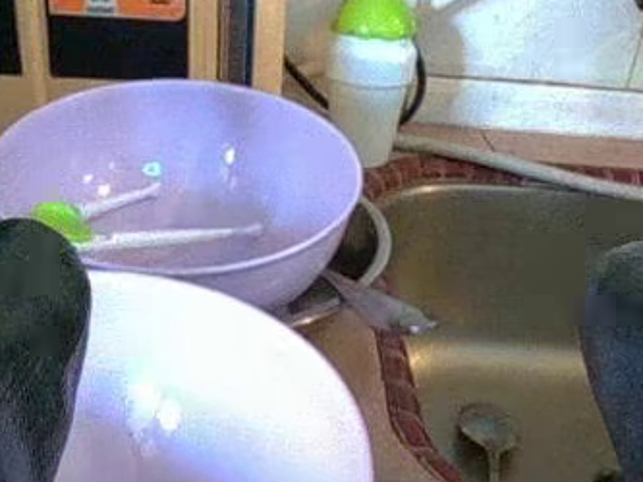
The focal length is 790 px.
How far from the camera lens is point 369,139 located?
0.486 m

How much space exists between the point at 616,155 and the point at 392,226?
196 millimetres

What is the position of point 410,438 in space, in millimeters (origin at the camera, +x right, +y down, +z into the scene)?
(31, 71, 277)

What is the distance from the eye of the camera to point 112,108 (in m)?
0.339

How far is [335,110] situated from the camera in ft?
1.590

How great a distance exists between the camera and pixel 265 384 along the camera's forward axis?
0.701 ft

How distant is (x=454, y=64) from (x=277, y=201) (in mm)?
288

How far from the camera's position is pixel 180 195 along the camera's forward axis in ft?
1.099

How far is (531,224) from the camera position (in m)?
0.532

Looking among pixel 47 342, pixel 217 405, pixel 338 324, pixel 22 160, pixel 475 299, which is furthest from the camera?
pixel 475 299

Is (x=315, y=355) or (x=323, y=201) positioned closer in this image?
(x=315, y=355)

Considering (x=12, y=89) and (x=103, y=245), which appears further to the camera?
(x=12, y=89)

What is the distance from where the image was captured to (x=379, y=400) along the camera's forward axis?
294 mm

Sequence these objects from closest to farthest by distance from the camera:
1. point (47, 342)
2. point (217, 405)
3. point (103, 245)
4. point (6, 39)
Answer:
point (47, 342)
point (217, 405)
point (103, 245)
point (6, 39)

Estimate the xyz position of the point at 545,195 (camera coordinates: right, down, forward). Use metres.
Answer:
(0.147, -0.030, 0.524)

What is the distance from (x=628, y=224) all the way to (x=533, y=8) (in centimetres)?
16.6

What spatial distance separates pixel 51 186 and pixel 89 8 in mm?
119

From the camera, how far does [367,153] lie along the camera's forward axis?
0.492 m

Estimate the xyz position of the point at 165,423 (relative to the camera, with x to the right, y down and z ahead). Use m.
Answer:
(-0.043, 0.050, 0.210)

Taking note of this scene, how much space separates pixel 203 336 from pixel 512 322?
1.265 feet

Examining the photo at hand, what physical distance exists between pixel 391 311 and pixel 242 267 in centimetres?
7.1

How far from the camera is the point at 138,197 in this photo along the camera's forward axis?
1.061 ft

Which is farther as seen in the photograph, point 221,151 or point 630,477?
point 221,151
